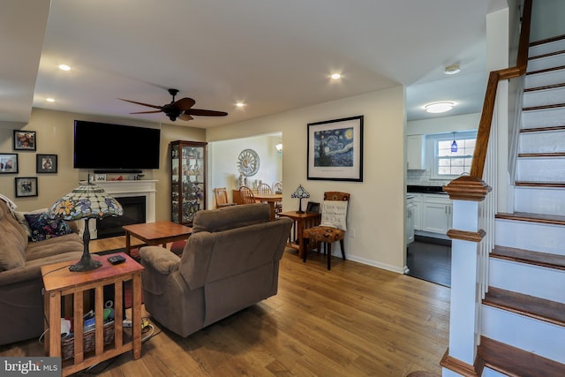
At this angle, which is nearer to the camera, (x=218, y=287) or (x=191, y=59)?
(x=218, y=287)

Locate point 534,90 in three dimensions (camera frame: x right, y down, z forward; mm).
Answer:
(2041, -794, 2207)

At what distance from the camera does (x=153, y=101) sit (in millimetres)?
4301

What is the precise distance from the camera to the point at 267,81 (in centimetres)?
346

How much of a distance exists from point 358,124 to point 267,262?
2.53 metres

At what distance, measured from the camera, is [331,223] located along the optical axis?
415cm

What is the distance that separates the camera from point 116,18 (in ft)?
6.60

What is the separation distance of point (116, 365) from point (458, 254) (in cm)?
225

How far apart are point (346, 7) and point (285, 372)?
8.35 feet

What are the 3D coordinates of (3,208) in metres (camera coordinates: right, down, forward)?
(-3.14, 0.23, 3.07)

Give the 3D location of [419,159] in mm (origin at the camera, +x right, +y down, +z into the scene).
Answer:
(3003, -637, 5961)

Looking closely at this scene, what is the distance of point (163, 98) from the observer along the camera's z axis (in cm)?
415

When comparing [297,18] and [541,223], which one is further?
[297,18]

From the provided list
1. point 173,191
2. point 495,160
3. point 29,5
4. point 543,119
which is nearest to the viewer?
point 29,5

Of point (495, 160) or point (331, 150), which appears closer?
point (495, 160)

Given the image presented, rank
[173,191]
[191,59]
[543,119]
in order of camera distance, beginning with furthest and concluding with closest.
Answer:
[173,191] > [191,59] > [543,119]

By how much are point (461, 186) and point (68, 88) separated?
4.69m

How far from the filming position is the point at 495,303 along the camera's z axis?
1.46 m

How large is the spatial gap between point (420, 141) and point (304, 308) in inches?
189

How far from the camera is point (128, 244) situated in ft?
13.5

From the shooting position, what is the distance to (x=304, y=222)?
14.0ft

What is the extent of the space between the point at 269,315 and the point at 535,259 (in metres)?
2.02

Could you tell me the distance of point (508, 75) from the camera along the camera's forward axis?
5.94 ft
